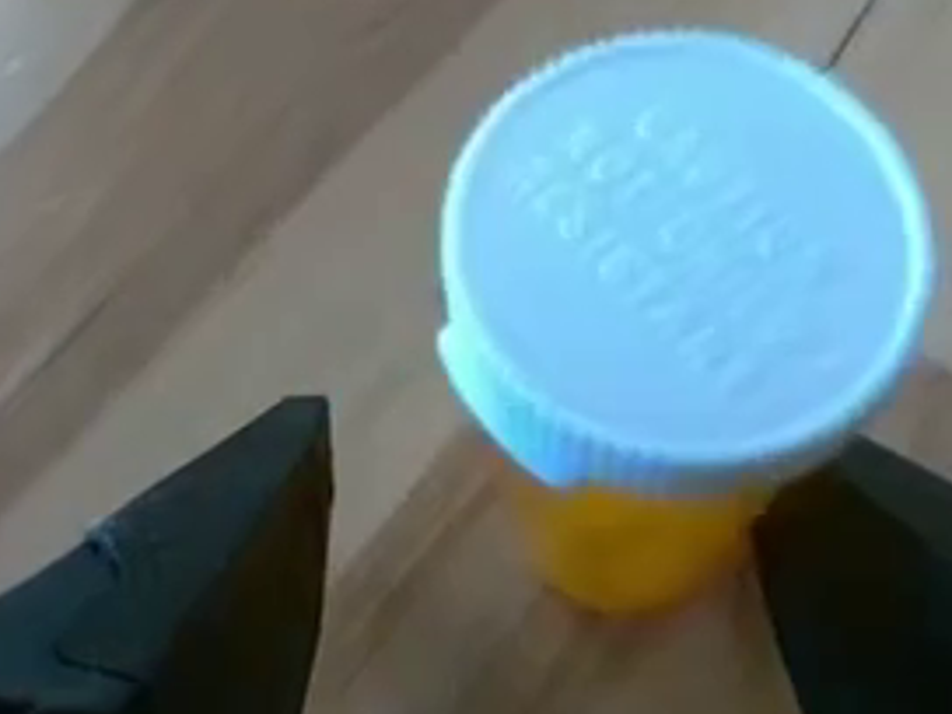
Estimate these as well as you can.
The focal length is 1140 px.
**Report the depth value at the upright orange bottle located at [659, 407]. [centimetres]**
5.8 centimetres.

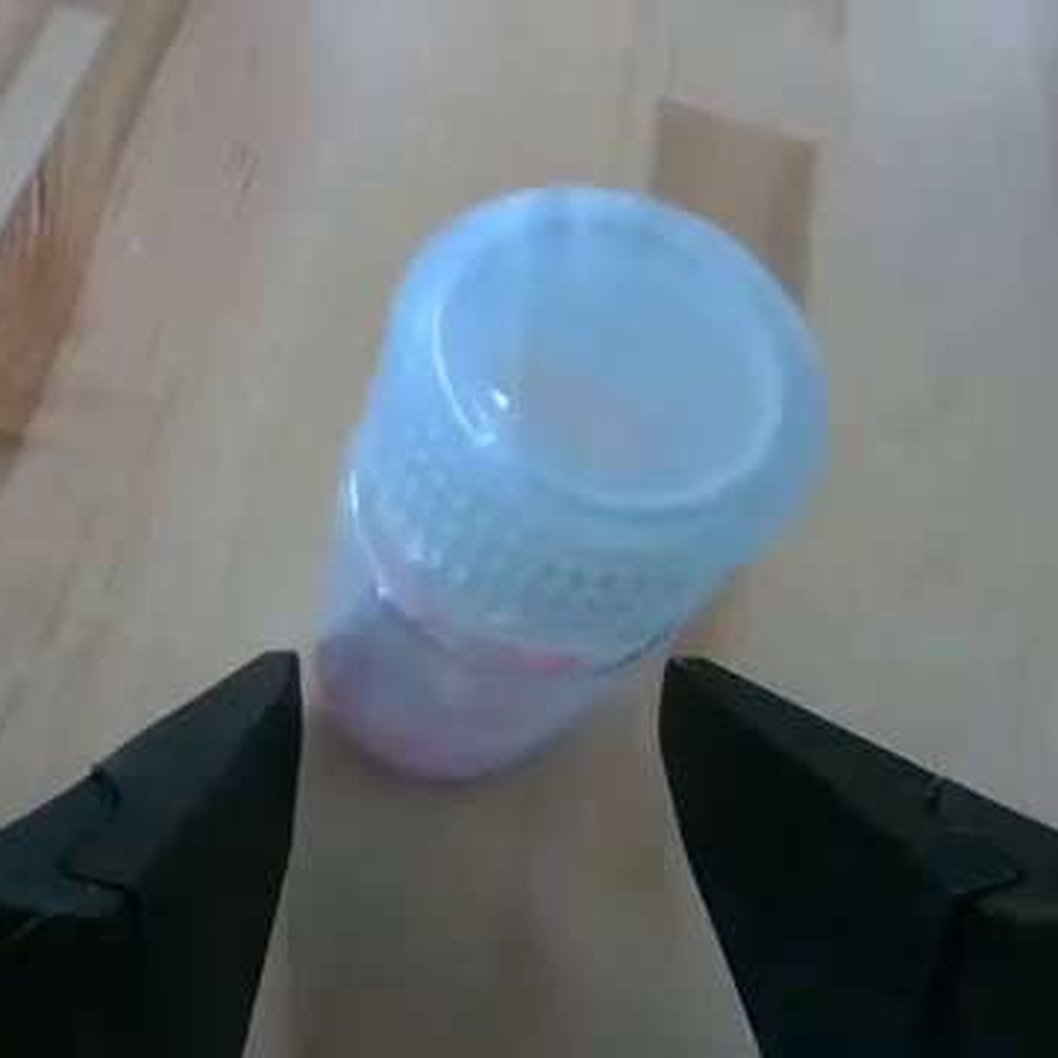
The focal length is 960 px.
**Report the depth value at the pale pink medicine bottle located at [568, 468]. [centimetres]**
6.3 centimetres.

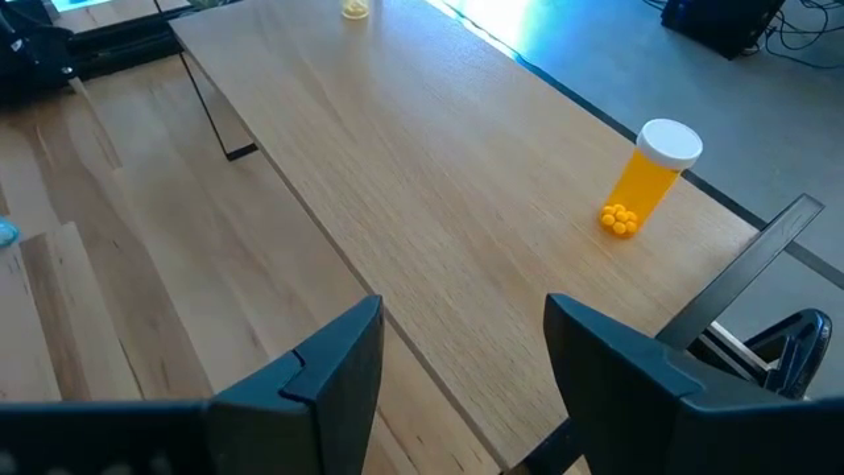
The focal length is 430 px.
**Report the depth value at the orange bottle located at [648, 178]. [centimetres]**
20.0 centimetres.

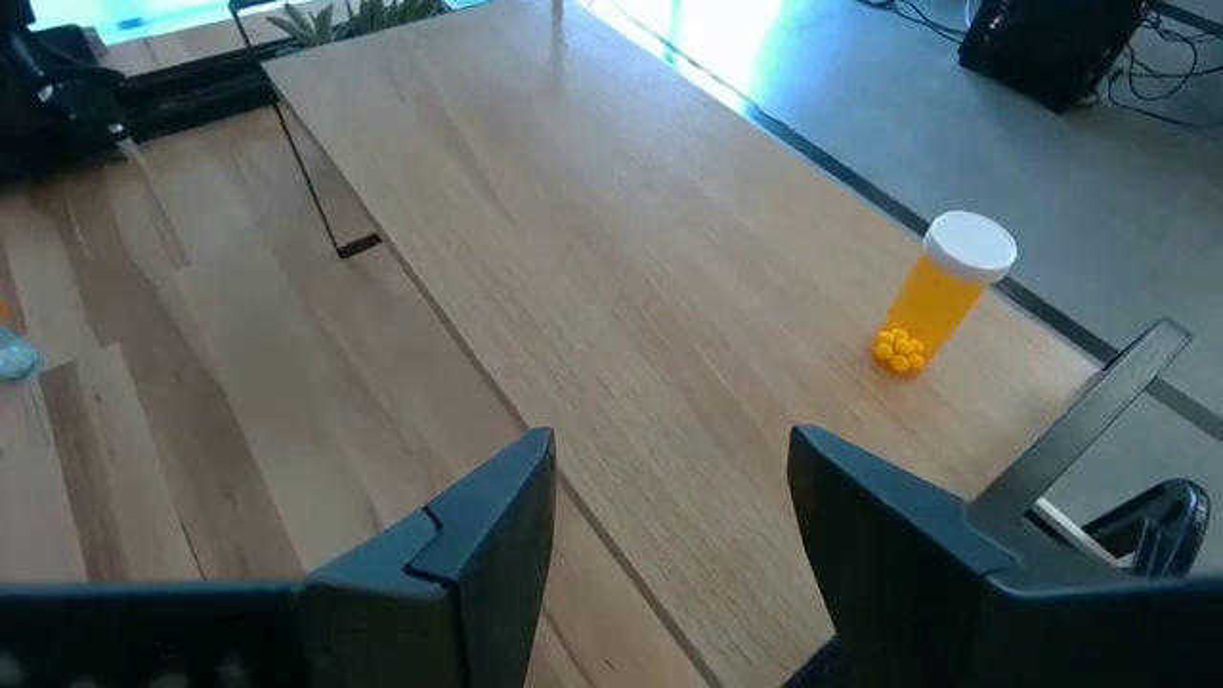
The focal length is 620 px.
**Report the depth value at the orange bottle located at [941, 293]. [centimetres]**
20.2 centimetres.

